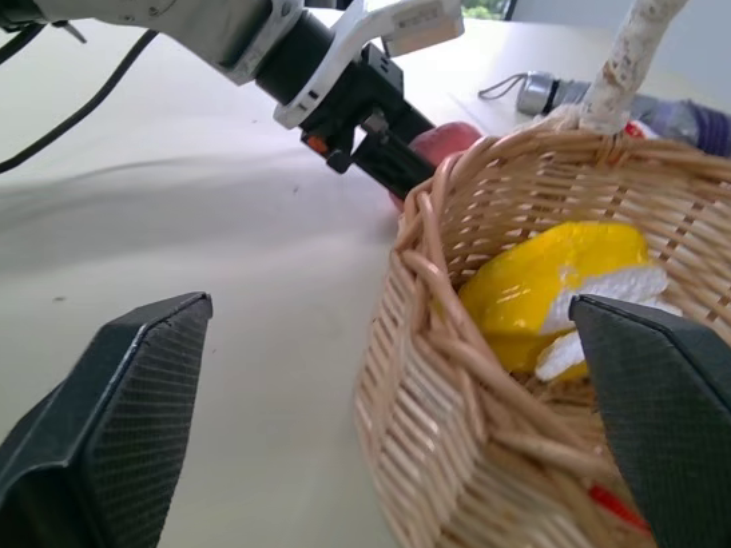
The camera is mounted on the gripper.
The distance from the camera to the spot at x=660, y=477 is 3 inches.
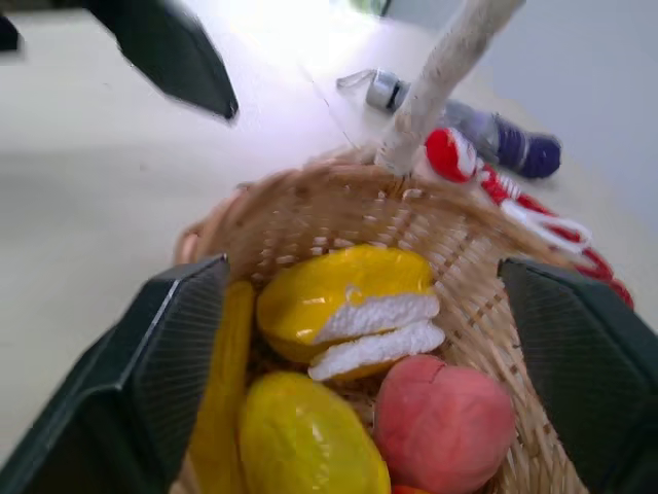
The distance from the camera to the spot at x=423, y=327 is 9 inches.
